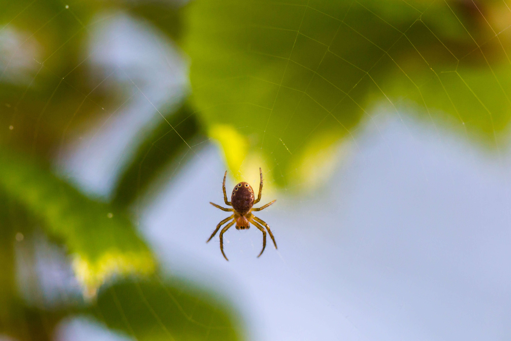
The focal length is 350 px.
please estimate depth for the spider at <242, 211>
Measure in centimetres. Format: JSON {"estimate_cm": 5.6}
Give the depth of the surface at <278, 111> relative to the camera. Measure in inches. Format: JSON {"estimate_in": 1.6}
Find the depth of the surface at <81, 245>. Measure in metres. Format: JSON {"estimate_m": 0.042}
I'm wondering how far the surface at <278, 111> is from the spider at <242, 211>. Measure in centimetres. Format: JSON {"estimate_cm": 2.1}
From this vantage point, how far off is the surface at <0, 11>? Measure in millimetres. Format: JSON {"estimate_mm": 43}
